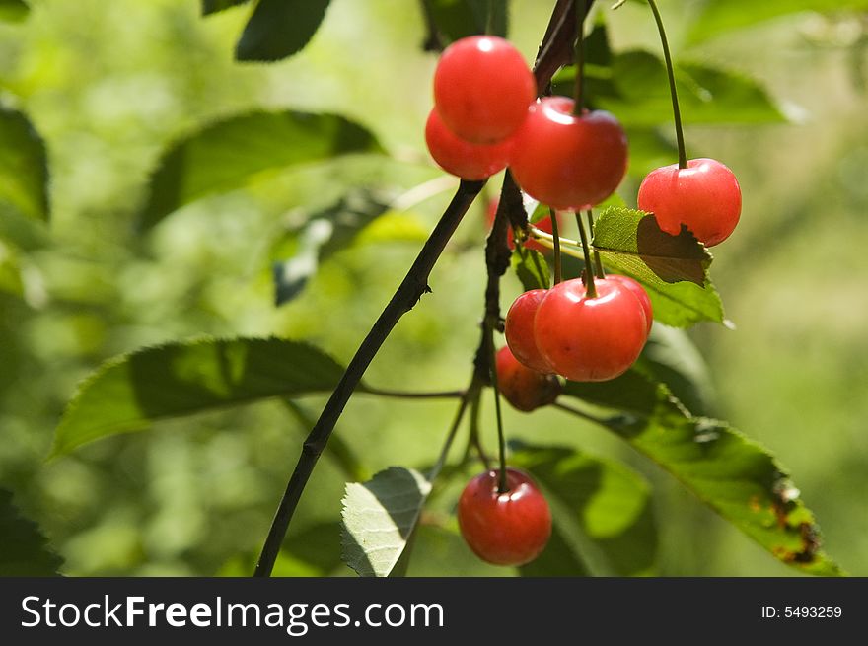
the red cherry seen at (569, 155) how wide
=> 0.017 m
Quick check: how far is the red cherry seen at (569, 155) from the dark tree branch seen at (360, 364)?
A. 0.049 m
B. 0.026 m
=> A
